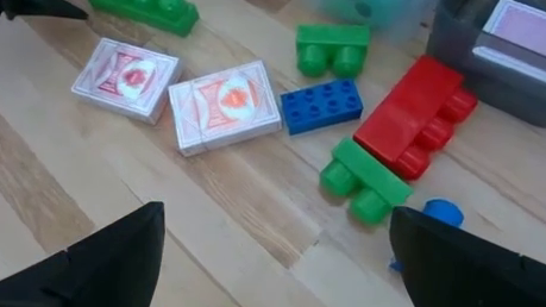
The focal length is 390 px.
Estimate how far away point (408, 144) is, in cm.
29.3
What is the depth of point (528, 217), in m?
0.290
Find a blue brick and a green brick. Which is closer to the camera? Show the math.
Blue brick: pixel (322, 105), depth: about 33.0 cm
Green brick: pixel (159, 8), depth: about 39.1 cm
Compare the depths: 33.0 < 39.1
Answer: blue brick
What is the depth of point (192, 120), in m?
0.344
